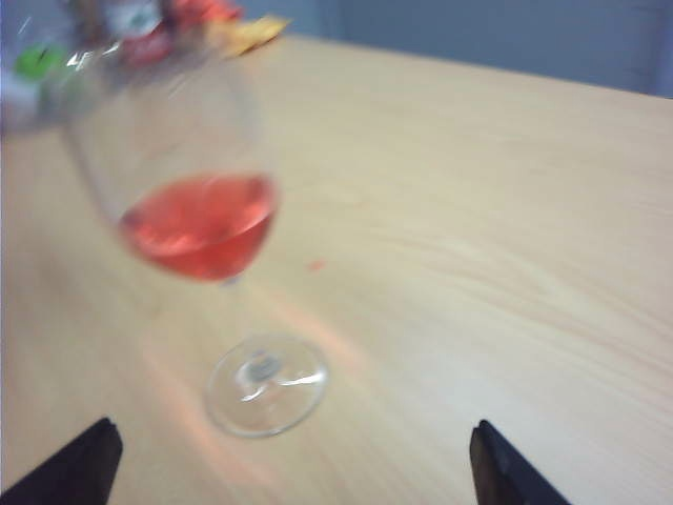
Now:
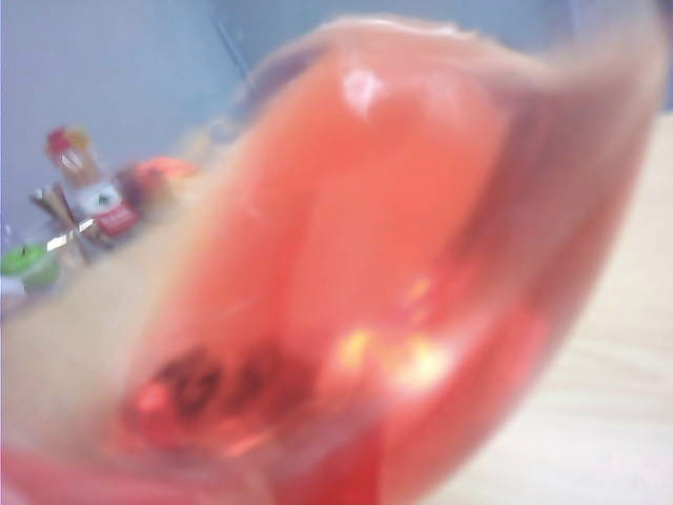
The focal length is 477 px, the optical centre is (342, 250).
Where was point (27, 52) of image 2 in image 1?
out of view
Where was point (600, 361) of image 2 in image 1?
[507, 280]
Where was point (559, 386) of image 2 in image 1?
[469, 286]
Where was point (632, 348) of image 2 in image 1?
[534, 279]
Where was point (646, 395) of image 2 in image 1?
[525, 310]
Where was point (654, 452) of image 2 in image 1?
[509, 344]
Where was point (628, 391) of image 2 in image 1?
[514, 304]
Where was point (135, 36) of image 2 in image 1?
out of view
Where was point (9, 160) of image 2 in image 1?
out of view
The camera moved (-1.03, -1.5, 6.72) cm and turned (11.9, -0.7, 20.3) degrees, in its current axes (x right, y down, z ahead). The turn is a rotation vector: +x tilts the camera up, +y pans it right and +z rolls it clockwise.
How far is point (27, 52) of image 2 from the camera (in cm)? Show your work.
In image 1: out of view, so can't triangulate
Estimated depth: about 81.1 cm
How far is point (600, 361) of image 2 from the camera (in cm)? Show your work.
In image 1: (507, 280)
Lens distortion: small
Without the rotation = (507, 280) rotated by (-11.9, 0.7, -20.3) degrees = (535, 317)
Shift in x = 535 - 600 = -65 px
Pixels from centre = 535 - 342 = 193 px
Depth = (focal length * move right - pixels from centre * move ahead) / shift = (477 * (-1.03) - 193 * 6.72) / (-65) = (-491.31 - 1296.96) / (-65) = -1788.27 / (-65) = 27.5 cm
